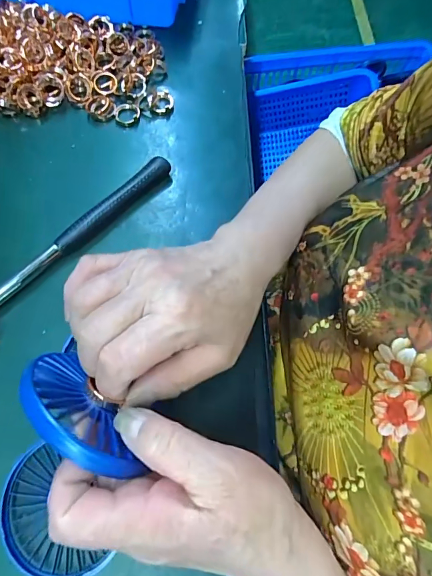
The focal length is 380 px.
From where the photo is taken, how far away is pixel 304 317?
0.846ft

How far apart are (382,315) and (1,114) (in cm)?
41.9

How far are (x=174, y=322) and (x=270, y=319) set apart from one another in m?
0.174

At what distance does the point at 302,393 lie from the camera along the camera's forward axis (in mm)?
253

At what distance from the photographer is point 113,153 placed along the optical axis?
386 mm

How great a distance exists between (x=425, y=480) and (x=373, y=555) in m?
0.048

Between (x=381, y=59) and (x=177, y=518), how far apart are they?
112.0cm

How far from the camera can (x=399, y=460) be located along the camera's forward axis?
19.3 centimetres

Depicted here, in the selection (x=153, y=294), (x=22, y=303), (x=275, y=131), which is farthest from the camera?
(x=275, y=131)

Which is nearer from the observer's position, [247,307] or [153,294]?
[153,294]

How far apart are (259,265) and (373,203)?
7.8 centimetres

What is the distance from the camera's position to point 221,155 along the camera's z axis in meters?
0.394

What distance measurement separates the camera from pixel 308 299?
256mm

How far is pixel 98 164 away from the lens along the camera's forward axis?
1.258 ft

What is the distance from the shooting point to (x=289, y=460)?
1.008 ft

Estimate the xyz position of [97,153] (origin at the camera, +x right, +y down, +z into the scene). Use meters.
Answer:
(-0.127, -0.145, 0.385)

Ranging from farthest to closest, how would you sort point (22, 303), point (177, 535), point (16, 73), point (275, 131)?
1. point (275, 131)
2. point (16, 73)
3. point (22, 303)
4. point (177, 535)

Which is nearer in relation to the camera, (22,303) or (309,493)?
(309,493)

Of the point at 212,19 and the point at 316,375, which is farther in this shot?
the point at 212,19

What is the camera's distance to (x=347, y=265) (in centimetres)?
23.3

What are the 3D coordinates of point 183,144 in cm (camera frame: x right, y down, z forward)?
(-3.6, -15.4, 39.0)

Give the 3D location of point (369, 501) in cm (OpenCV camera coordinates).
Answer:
(7.2, 10.1, 19.8)

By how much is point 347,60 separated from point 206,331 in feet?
3.298
